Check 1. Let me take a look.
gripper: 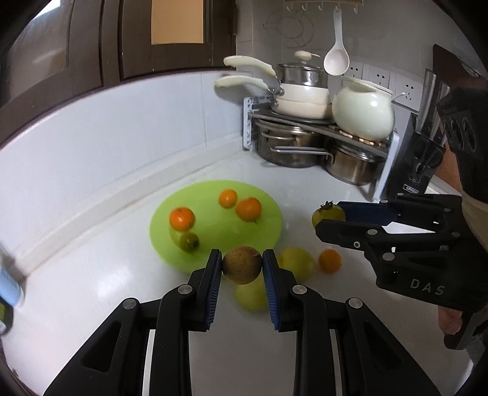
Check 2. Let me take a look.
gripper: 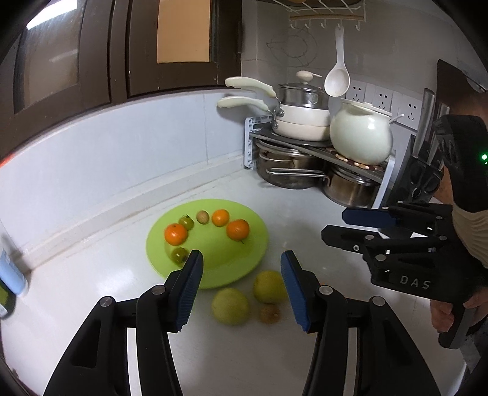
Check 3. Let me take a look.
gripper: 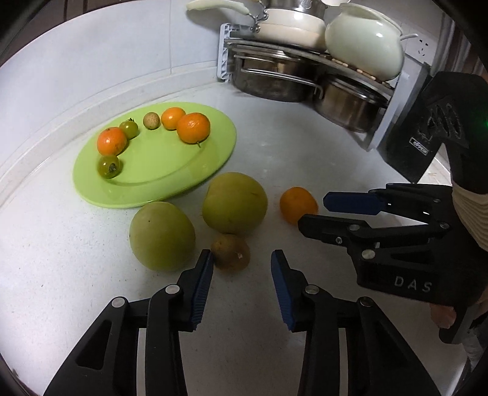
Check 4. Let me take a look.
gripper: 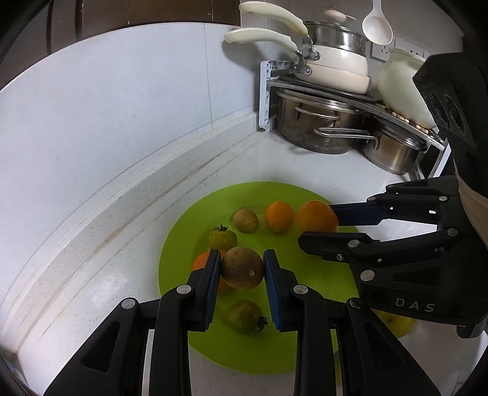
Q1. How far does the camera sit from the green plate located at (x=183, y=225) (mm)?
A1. 203 mm

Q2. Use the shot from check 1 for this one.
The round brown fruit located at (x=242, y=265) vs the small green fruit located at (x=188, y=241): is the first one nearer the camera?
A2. yes

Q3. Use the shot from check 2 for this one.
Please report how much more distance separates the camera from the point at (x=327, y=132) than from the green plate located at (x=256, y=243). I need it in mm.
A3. 98 mm

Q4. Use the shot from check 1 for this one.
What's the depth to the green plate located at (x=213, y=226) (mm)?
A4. 311 mm

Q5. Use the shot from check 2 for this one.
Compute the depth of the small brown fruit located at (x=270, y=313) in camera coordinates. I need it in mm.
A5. 205 mm

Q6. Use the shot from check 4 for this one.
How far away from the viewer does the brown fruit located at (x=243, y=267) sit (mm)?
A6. 106 mm

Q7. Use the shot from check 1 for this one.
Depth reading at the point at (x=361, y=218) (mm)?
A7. 138 mm

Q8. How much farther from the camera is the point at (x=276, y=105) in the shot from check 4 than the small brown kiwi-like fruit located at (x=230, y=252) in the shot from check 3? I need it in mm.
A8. 245 mm

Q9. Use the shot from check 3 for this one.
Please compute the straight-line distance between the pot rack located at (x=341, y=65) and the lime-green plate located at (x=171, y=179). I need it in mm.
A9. 313 mm

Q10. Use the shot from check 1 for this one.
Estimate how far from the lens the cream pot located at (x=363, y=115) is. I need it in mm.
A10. 284 mm

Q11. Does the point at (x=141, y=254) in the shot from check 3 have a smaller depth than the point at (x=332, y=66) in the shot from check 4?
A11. yes

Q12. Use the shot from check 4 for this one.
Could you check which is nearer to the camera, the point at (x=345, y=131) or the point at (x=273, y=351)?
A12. the point at (x=273, y=351)

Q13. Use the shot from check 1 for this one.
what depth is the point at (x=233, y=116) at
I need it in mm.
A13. 497 mm

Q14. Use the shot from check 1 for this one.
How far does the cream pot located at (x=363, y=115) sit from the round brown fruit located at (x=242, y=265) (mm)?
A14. 371 mm

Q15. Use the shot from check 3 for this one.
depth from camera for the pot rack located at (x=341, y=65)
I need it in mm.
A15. 209 mm

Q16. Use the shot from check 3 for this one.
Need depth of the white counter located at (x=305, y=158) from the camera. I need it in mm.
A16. 232 mm

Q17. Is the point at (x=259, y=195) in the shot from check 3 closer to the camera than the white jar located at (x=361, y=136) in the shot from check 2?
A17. yes

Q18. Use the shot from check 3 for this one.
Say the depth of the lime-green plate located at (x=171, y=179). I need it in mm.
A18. 170 mm

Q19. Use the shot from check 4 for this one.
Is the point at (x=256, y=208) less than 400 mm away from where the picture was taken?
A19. yes

